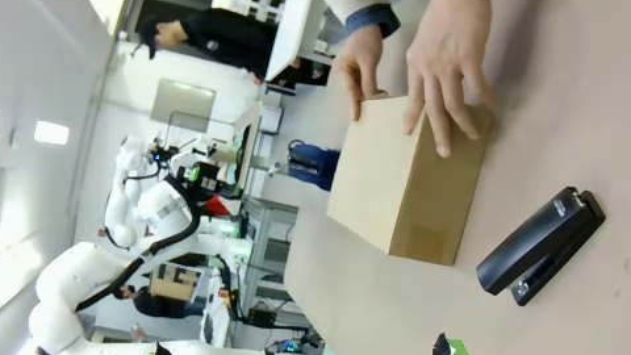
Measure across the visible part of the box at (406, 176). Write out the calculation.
Physical span ≈ 15.5 cm
Opposite edges: (386, 253), (422, 115)
Span in the image = √((422 − 386)² + (253 − 115)²) = 143 px
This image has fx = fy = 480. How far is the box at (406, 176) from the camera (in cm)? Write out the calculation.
Distance = focal length × physical span / span in the image = 480 × 15.5 / 143 = 52.0 cm
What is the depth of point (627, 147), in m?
0.312
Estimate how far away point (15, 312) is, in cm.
394.5
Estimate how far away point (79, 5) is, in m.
4.065
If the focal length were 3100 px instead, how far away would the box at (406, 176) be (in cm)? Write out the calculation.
Distance = focal length × physical span / span in the image = 3100 × 15.5 / 143 = 336.0 cm
